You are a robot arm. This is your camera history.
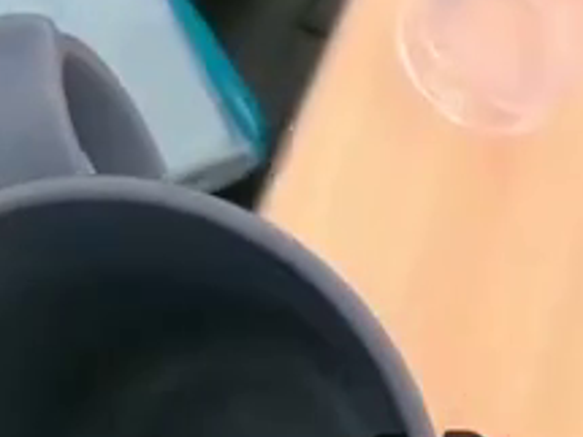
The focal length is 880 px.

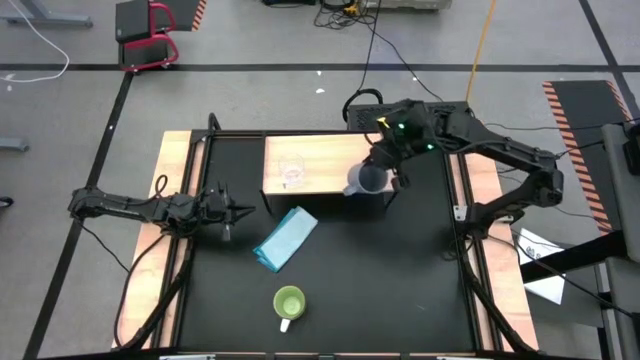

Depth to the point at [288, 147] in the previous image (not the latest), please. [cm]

28.9

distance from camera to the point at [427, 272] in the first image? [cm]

28.7

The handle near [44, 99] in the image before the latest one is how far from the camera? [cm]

11.8

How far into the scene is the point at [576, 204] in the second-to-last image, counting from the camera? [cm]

31.7

